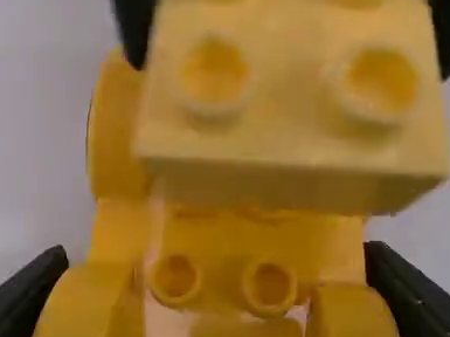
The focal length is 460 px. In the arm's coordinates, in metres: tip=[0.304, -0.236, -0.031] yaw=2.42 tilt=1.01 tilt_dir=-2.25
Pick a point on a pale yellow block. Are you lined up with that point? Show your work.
Pale yellow block: at (291, 40)
Going straight down, the gripper lands at: (215, 269)
Offset right in the image ~ 0.012 m
Offset up in the image ~ 0.012 m
Image right, in the arm's axes = (cos(yaw), sin(yaw)) = (cos(2.42), sin(2.42)) = (-0.751, 0.661)
Image up, in the arm's axes = (-sin(yaw), cos(yaw)) = (-0.661, -0.751)
Move = offset right * image right + offset up * image up = 0.012 * (-0.751, 0.661) + 0.012 * (-0.661, -0.751) = (-0.017, -0.001) m
New position = tip + move = (0.304, -0.236) + (-0.017, -0.001) = (0.287, -0.237) m
Distance to move = sqrt((-0.017)**2 + (-0.001)**2) = 0.017 m
Lined up (within 0.02 m)? 0.017 < 0.02, so yes
